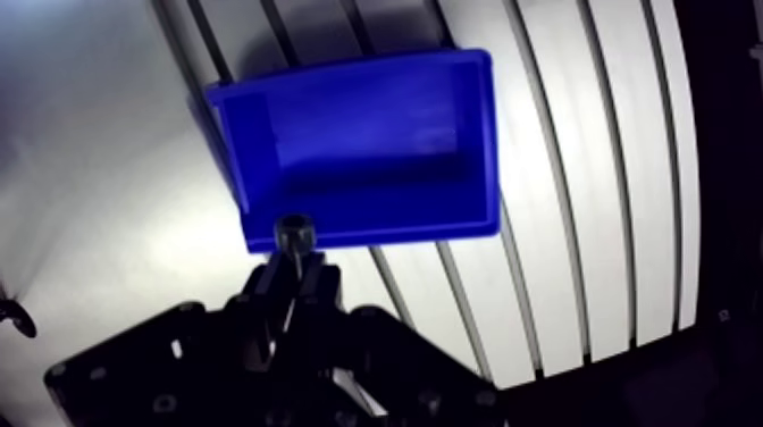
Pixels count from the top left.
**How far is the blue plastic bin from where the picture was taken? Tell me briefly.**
Roughly 29.7 centimeters from the viewpoint.

